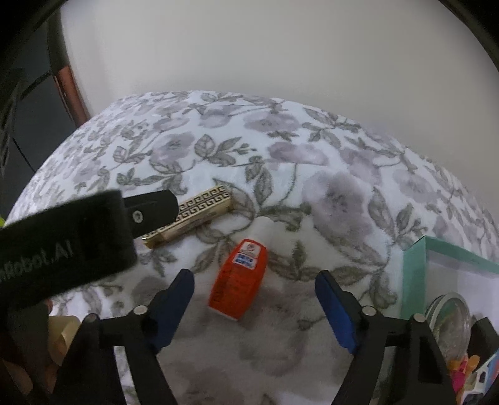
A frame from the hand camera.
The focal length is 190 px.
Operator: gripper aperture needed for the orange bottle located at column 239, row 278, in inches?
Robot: I'd estimate 1.0 inches.
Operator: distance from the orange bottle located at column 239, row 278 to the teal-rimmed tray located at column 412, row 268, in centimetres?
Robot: ~13.4 centimetres
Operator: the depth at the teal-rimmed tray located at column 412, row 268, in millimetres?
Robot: I'd say 109 millimetres.
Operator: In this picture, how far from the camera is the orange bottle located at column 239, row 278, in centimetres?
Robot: Maybe 11.0 centimetres.
